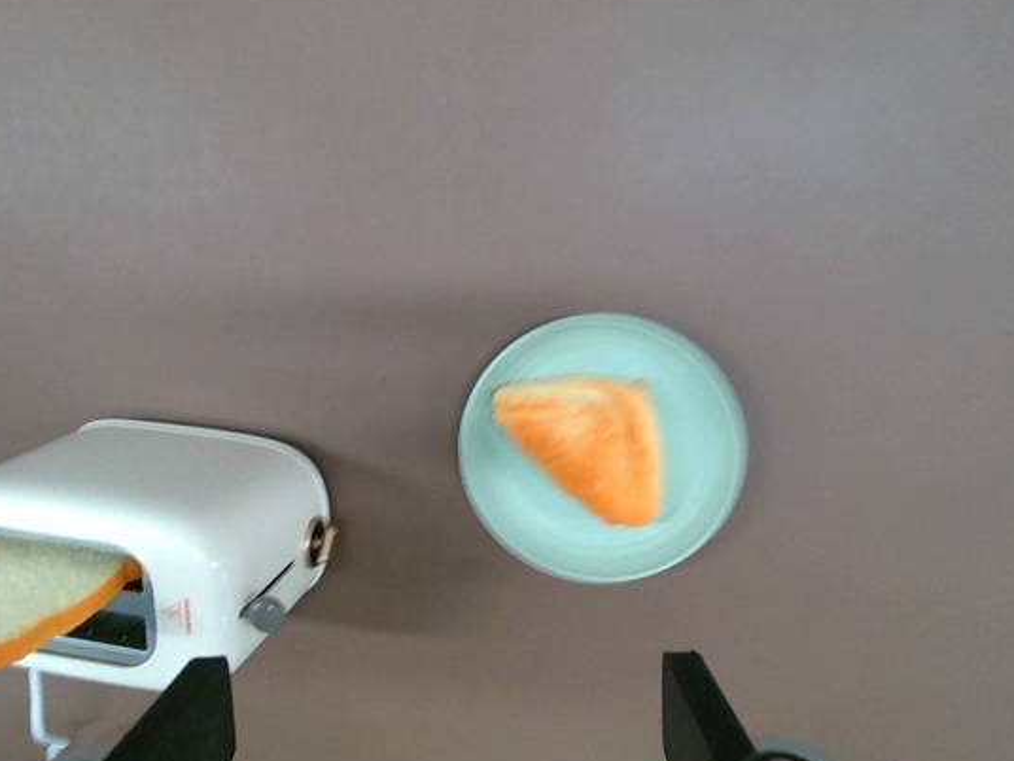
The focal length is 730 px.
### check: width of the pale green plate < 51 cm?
yes

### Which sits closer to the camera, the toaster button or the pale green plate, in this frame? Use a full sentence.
Out of the toaster button and the pale green plate, closest to the camera is the toaster button.

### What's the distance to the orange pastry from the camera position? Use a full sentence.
The estimated depth of the orange pastry from the camera is 50.1 cm.

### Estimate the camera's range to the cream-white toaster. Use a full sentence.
The z-distance from the camera to the cream-white toaster is 46.3 cm.

